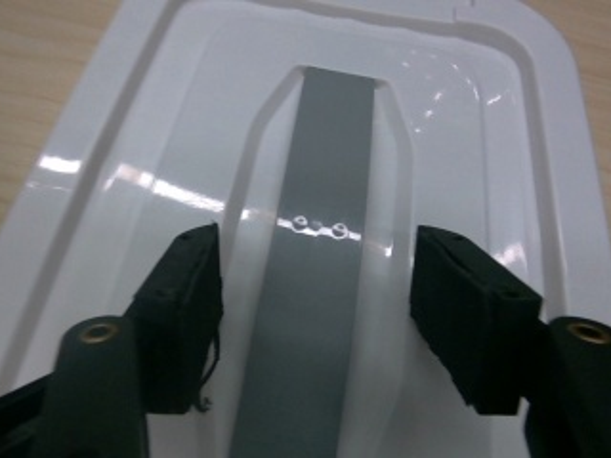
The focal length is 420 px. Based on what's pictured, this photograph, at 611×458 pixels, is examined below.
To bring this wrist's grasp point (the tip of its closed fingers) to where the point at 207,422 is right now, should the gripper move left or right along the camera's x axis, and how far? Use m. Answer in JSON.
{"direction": "left", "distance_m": 0.024}

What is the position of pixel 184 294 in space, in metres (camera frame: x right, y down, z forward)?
(-0.020, 0.011, 0.069)

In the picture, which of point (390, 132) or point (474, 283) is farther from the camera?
point (390, 132)

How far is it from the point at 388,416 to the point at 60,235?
0.104m

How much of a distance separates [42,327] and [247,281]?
0.060m

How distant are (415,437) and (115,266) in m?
0.091

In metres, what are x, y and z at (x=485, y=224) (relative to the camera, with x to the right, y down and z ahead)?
(0.058, -0.002, 0.138)

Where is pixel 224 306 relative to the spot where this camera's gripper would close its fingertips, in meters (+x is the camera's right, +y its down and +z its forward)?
(-0.022, 0.012, -0.014)

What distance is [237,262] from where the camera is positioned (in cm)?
11.2

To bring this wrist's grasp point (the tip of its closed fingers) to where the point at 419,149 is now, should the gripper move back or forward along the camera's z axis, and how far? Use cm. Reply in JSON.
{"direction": "forward", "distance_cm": 3.4}

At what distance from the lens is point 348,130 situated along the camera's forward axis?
0.479ft

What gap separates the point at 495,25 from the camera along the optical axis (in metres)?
0.165

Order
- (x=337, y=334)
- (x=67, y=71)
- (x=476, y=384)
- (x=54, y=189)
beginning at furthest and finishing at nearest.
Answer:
(x=67, y=71) → (x=54, y=189) → (x=337, y=334) → (x=476, y=384)

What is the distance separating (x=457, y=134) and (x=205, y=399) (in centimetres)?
11.8

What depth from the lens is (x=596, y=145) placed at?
155mm

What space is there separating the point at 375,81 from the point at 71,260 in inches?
4.79

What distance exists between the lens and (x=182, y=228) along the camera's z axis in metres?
0.125

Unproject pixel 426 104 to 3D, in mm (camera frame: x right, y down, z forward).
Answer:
(44, -46, 155)

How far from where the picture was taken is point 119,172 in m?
0.131

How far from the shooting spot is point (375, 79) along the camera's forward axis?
158 mm

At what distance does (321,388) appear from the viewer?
0.093 metres

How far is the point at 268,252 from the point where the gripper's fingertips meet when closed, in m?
0.013

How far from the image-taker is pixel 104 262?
11.9cm

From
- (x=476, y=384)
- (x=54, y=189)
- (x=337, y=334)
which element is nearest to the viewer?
(x=476, y=384)

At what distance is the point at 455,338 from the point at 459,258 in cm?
1.5

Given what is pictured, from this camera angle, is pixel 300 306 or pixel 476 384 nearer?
pixel 476 384

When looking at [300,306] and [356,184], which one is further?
[356,184]
